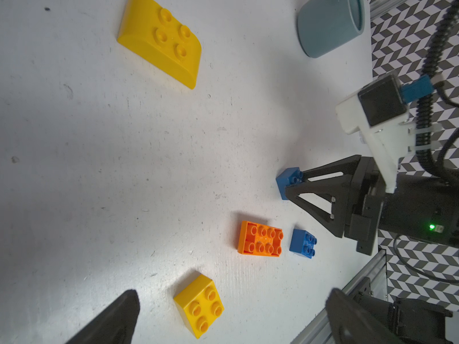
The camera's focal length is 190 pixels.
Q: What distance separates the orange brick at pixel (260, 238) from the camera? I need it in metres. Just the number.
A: 0.221
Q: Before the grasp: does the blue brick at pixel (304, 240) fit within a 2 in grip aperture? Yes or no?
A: yes
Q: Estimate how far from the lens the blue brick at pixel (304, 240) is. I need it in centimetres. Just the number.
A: 27.7
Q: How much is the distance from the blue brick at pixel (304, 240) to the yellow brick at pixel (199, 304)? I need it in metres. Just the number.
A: 0.180
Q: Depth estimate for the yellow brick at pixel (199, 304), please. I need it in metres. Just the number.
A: 0.162
